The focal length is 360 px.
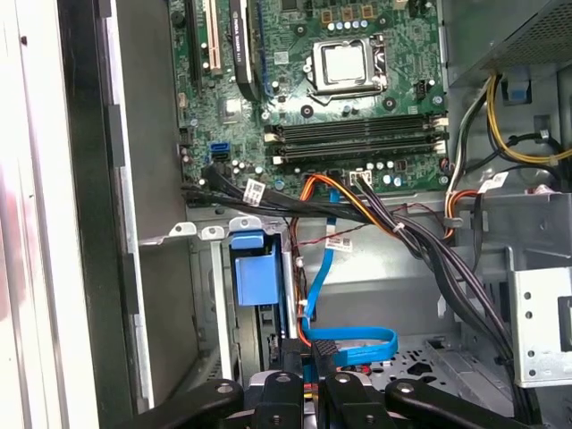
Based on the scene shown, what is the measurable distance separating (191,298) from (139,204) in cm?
13.8

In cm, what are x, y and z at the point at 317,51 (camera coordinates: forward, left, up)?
(32.2, -3.0, 15.4)

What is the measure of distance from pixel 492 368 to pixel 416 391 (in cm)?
22.1

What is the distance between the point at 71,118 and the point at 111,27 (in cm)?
5.2

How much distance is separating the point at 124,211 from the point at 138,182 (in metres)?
0.057

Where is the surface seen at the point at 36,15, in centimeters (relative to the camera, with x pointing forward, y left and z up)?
(35.7, 25.3, 20.8)

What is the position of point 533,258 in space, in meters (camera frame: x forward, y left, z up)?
(0.216, -0.153, -0.024)

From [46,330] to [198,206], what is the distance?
21.2 cm

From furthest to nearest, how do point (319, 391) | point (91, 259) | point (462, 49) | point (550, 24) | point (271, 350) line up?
point (462, 49) → point (550, 24) → point (271, 350) → point (91, 259) → point (319, 391)

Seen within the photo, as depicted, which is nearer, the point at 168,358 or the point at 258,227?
the point at 258,227

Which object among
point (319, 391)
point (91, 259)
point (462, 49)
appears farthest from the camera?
point (462, 49)

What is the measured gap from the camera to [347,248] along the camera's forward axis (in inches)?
11.55

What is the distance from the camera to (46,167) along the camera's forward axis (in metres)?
0.360

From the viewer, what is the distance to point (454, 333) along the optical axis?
341mm

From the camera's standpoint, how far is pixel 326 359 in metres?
0.140

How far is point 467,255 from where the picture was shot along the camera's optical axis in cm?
27.7

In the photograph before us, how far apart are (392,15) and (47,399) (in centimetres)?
51.3

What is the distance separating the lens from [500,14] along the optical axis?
9.45 inches

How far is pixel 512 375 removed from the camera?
0.206 metres

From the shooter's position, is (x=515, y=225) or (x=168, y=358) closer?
(x=515, y=225)

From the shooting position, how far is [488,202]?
253mm

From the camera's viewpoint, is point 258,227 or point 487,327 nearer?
point 258,227

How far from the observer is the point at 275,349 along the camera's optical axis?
0.200 metres
